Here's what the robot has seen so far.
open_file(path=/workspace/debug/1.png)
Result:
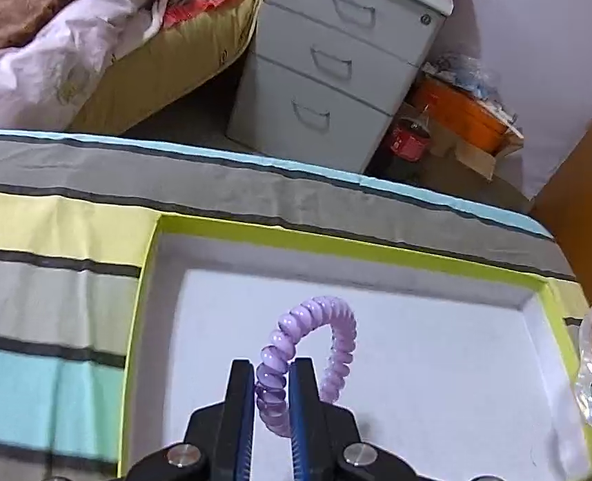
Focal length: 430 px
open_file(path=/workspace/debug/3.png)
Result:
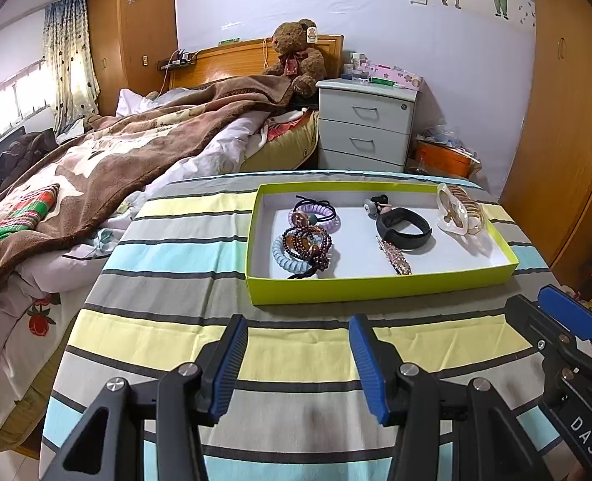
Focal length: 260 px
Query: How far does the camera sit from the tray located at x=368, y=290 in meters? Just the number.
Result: 0.200
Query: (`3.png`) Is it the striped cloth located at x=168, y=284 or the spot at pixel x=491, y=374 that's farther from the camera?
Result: striped cloth located at x=168, y=284
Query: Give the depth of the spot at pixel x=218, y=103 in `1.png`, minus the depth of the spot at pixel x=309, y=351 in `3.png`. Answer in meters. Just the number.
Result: 0.983
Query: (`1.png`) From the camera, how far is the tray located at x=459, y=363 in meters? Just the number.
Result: 0.246
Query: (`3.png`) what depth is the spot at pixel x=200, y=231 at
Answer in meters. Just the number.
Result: 0.288
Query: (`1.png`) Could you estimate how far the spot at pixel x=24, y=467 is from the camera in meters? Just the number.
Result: 0.132
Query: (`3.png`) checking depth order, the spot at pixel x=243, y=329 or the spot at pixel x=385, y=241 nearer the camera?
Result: spot at pixel x=243, y=329
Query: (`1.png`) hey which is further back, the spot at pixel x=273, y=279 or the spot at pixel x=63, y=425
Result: spot at pixel x=273, y=279
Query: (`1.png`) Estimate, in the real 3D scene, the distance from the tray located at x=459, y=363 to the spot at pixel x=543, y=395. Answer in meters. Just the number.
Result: 0.082
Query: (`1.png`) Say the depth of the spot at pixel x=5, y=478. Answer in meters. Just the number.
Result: 0.125
